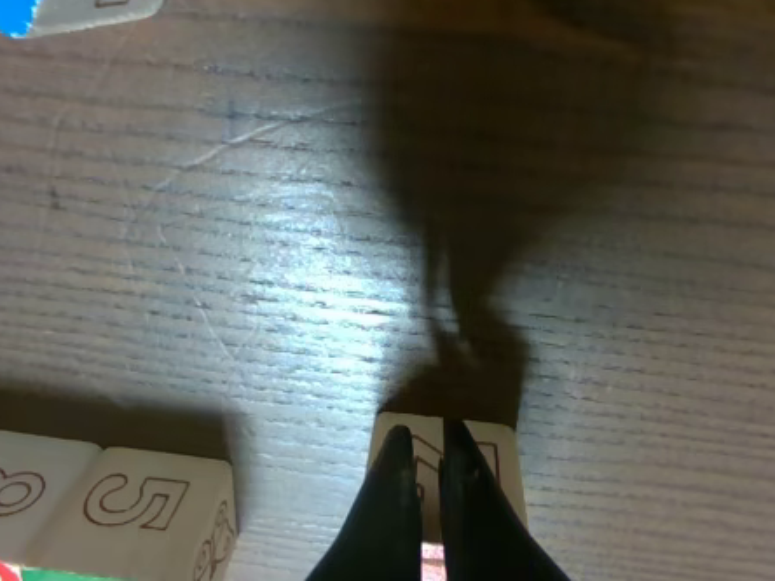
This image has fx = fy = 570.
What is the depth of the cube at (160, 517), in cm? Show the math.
True span ≈ 3.7 cm
Opposite edges: (65, 506), (236, 527)
Span in the image = √((236 - 65)² + (527 - 506)²) = 172 px
Distance from the camera = focal length · true span / span in the image = 570 · 3.7 / 172 = 12.3 cm
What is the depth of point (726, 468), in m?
0.120
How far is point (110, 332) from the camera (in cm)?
11.5
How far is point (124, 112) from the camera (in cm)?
9.4
